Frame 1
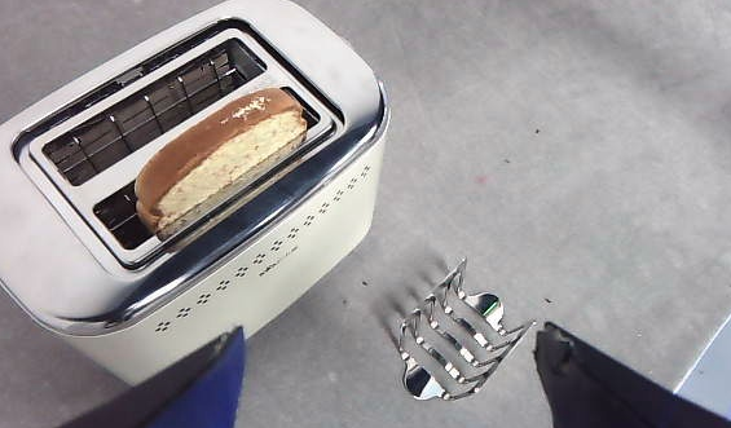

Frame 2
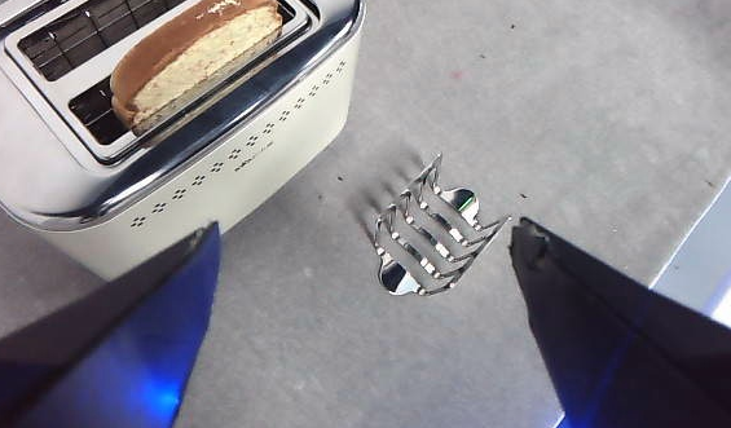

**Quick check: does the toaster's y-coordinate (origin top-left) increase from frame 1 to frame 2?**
no

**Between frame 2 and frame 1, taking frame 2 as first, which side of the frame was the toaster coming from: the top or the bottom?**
the top

